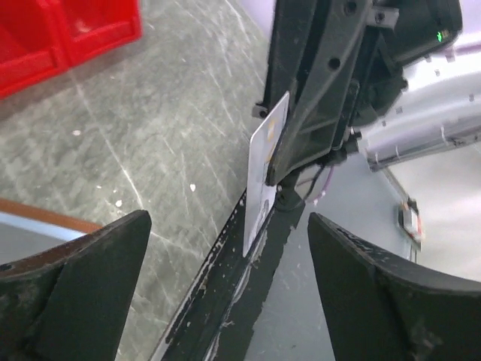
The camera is 13.6 inches above the table.
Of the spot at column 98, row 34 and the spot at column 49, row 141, the spot at column 98, row 34 is higher.
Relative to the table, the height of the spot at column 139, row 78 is 0.0 inches.
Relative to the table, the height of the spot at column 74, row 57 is 1.5 inches.
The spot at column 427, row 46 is 12.0 inches above the table.
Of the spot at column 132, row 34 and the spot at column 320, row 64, the spot at column 320, row 64 is higher.
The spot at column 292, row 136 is 9.9 inches above the table.
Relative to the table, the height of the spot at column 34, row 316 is 10.1 inches.
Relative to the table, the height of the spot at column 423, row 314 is 12.5 inches.
